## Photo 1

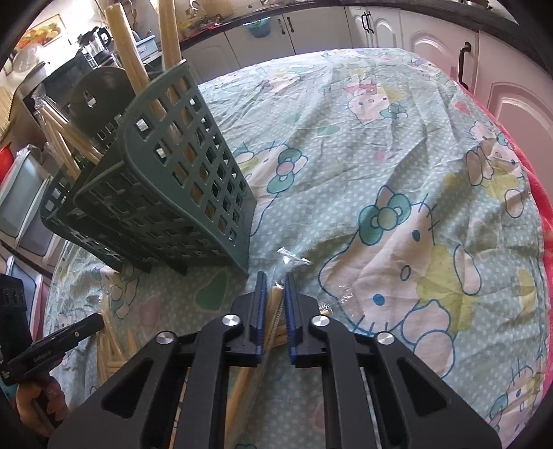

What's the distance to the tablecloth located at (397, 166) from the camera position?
~0.144 metres
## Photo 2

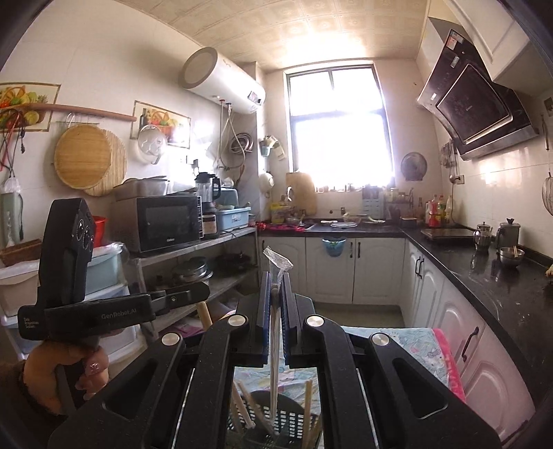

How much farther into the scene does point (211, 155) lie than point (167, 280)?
~0.607 metres
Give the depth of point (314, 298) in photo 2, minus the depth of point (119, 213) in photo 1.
1.690 metres
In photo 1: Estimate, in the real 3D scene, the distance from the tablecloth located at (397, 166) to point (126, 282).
~0.273 metres
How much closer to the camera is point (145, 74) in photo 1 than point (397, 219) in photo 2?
1.681 metres
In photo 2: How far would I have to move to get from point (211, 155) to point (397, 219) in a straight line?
~1.844 metres
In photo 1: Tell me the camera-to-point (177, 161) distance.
~0.083 metres
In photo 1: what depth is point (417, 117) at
~0.167 metres
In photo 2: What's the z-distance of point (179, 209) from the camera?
~1.040 metres
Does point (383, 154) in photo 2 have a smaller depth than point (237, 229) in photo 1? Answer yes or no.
no
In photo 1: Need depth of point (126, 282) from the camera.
~0.173 metres
